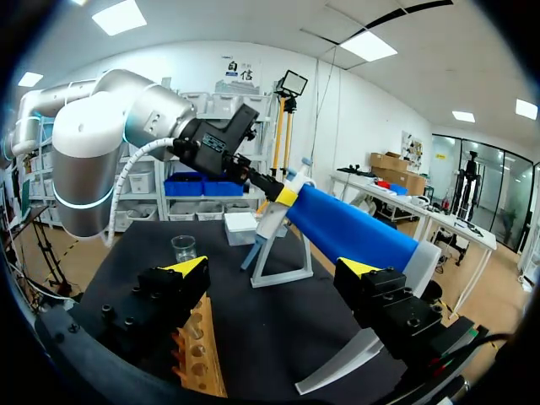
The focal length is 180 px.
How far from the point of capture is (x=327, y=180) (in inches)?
111.74

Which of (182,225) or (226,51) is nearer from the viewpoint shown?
(182,225)

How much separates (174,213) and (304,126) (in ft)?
6.923

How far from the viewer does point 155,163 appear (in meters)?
1.520

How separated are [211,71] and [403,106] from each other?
4070mm

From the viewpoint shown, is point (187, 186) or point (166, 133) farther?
point (187, 186)

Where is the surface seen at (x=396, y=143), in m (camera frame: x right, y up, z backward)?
(2.740, 1.211, -3.134)

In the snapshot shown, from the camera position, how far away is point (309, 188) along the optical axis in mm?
283

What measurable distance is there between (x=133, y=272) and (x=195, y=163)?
405mm

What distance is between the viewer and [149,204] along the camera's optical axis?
1.804 meters

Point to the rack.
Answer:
(201, 355)

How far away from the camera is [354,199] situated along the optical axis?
3048 mm

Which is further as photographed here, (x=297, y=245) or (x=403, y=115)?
(x=403, y=115)

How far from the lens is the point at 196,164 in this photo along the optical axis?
21.3 centimetres

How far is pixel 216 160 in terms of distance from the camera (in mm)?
217

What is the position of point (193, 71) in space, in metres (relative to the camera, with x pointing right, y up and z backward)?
(-1.056, 1.663, -1.735)

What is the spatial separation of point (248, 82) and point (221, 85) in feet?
1.188

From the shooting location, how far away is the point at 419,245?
0.350 ft
